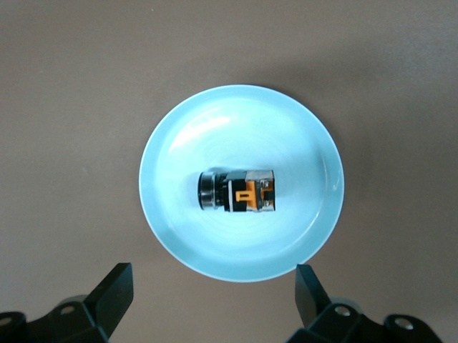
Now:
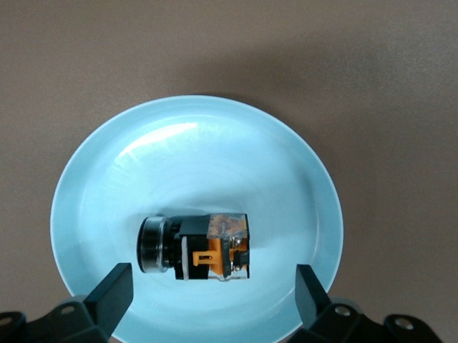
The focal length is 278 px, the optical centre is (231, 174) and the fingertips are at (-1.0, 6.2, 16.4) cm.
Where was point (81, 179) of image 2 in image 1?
[158, 148]
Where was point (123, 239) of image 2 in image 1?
[185, 191]
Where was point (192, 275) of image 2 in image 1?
[236, 208]
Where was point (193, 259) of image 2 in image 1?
[236, 197]
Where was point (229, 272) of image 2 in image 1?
[261, 206]
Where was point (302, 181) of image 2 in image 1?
[315, 150]
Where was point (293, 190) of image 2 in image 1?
[309, 156]
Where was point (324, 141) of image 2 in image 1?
[339, 123]
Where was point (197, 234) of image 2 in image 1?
[238, 179]
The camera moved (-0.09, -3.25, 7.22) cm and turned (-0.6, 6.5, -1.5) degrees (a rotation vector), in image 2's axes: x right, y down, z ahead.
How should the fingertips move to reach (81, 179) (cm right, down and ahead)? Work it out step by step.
Same point in image 1: (158, 148)
Lens distortion: small
Without the rotation = (158, 148) rotated by (0.6, -6.5, 1.5) degrees = (124, 142)
Disparity in x = 124 - 81 = 43 px
Pixels from centre = 124 - 231 = -107 px
Depth = (focal length · move right - pixels from centre · move ahead) / disparity = (278 · (-0.09) - (-107) · 7.22) / 43 = (-25.02 - (-772.54)) / 43 = 747.52 / 43 = 17.4 cm
Right of the camera = (x - centre x) · depth / focal length = (81 - 231) · 17.4 / 278 = -9.4 cm
Down from the camera = (y - centre y) · depth / focal length = (179 - 174) · 17.4 / 278 = 0.3 cm
From the fingertips = (right, down, depth) - fingertips = (-9.4, 0.3, 17.4) - (-1.0, 6.2, 16.4) = (-8.4, -5.9, 1.0) cm
If I closed now, would that point be between the fingertips? no
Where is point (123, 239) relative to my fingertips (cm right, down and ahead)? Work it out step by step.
Same point in image 1: (185, 191)
Lens distortion: small
Without the rotation = (185, 191) rotated by (0.6, -6.5, 1.5) degrees = (151, 187)
Disparity in y = 187 - 239 = -52 px
Pixels from centre = 187 - 174 = 13 px
Depth = (focal length · move down - pixels from centre · move ahead) / disparity = (278 · (-3.25) - 13 · 7.22) / (-52) = (-903.5 - 93.86) / (-52) = -997.36 / (-52) = 19.2 cm
Right of the camera = (x - centre x) · depth / focal length = (123 - 231) · 19.2 / 278 = -7.5 cm
Down from the camera = (y - centre y) · depth / focal length = (239 - 174) · 19.2 / 278 = 4.5 cm
From the fingertips = (right, down, depth) - fingertips = (-7.5, 4.5, 19.2) - (-1.0, 6.2, 16.4) = (-6.5, -1.7, 2.8) cm
If I closed now, would that point be between the fingertips? no
